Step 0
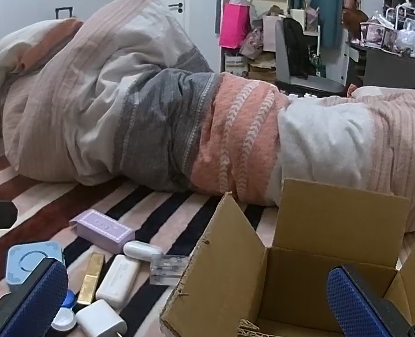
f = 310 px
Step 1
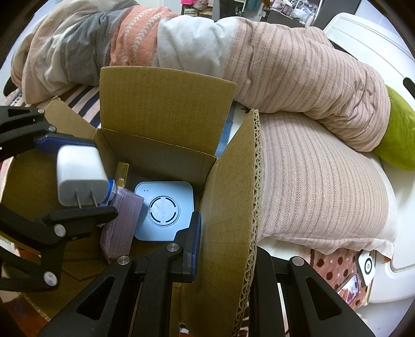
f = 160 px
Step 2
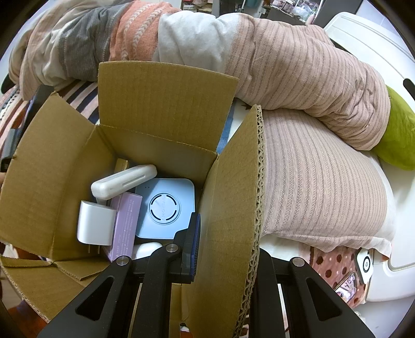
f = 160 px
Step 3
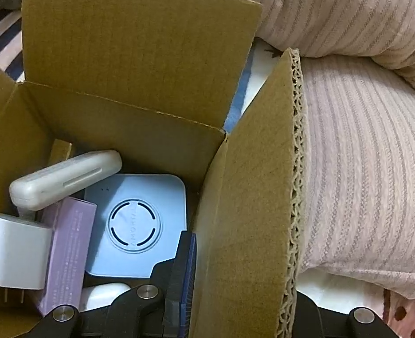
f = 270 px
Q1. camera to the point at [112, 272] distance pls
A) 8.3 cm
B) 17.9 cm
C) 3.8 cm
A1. B) 17.9 cm

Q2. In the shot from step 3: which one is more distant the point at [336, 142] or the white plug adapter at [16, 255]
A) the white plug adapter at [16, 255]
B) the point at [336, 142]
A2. B) the point at [336, 142]

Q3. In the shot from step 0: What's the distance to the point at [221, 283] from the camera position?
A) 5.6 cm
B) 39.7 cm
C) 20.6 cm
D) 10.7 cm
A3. C) 20.6 cm

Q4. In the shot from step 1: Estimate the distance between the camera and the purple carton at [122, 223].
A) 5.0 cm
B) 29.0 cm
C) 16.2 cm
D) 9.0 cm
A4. C) 16.2 cm

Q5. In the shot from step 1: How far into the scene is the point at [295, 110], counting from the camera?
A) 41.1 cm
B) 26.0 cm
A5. B) 26.0 cm

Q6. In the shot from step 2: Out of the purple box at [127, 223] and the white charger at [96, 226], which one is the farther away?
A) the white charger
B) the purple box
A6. B) the purple box

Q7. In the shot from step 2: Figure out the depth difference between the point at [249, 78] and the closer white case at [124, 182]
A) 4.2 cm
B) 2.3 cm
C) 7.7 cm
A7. C) 7.7 cm

